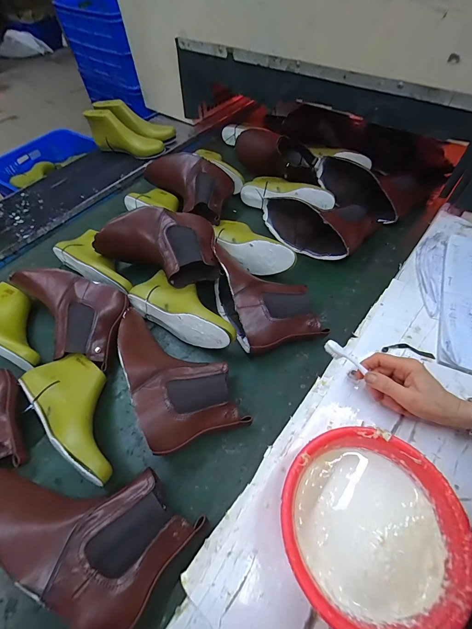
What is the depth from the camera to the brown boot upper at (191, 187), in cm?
76.3
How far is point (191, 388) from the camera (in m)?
0.444
